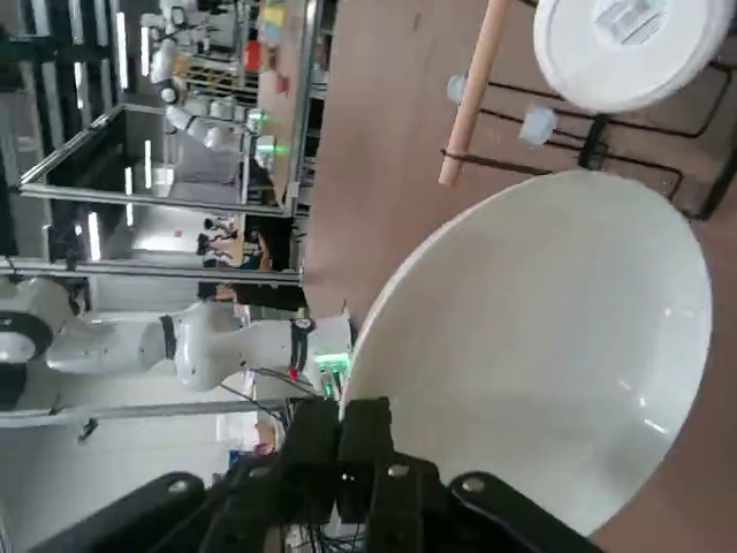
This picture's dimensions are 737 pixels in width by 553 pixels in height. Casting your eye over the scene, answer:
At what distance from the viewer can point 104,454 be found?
4.88m

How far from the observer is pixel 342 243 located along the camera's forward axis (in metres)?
1.19

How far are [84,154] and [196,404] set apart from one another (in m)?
5.03

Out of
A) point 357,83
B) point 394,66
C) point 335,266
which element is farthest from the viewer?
point 335,266

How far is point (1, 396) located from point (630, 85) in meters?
6.44

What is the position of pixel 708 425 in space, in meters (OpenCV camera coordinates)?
(0.234, 0.101, 0.307)

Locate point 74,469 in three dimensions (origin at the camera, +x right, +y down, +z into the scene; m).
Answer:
(-3.191, 2.017, 4.728)

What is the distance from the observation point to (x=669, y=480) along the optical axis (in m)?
0.33

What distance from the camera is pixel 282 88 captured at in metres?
2.44

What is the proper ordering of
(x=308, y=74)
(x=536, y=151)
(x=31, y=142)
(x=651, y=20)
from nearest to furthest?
(x=651, y=20)
(x=536, y=151)
(x=308, y=74)
(x=31, y=142)

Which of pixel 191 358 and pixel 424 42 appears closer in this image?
pixel 424 42

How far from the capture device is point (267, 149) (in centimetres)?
263.5

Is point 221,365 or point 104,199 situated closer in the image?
point 221,365

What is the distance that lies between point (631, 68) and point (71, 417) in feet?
6.72

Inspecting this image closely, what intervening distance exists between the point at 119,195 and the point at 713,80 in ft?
7.30

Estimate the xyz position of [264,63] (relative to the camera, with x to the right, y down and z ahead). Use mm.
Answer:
(-709, -1431, 2913)

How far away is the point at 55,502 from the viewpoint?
14.777 feet

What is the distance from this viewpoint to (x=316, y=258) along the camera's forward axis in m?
1.50

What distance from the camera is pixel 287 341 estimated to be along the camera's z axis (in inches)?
39.80

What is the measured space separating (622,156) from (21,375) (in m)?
6.62

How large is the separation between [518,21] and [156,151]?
19.910ft

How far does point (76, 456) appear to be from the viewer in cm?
480.8
